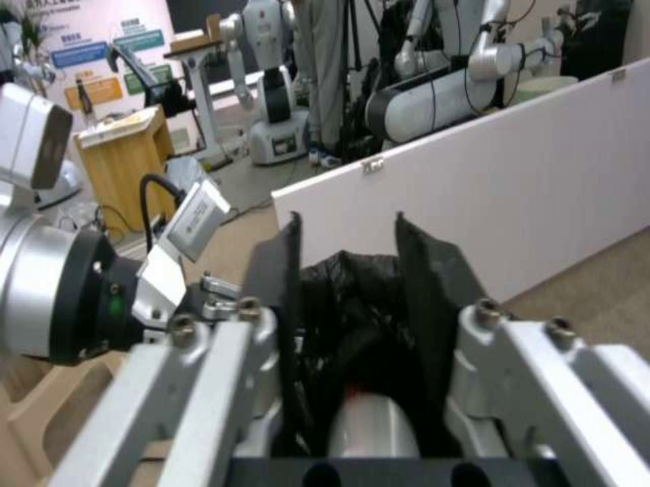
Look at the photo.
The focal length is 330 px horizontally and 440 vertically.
Is the spot at (19,292) at less than 0.1 meters from the camera?
Options: Yes | No
No

What's the straight distance from the spot at (189,107) over to the spot at (168,142)?
Options: 0.39 meters | 0.63 meters | 1.01 meters | 1.63 meters
0.63 meters

Of the two, the spot at (189,107) and the spot at (357,125), which is closest to the camera?
Options: the spot at (189,107) | the spot at (357,125)
the spot at (357,125)

Tell me if the spot at (352,128) is nearer to the camera than 0.9 meters.
Options: Yes | No
No

please estimate depth for the spot at (444,97)
Options: 2.57 meters | 1.29 meters | 5.13 meters
1.29 meters

Not the pixel distance, the real one: how far is the spot at (444,97) from the spot at (19,292)?
Options: 1.35 meters | 0.65 meters
1.35 meters

How far off is the spot at (168,142) from whoever took this picture?
Options: 8.62 meters | 2.12 meters | 4.28 meters
2.12 meters

Measure how far the spot at (352,128) and the spot at (357,125) are from each other.
Options: 0.03 meters | 0.12 meters | 0.25 meters | 0.06 meters
0.03 meters

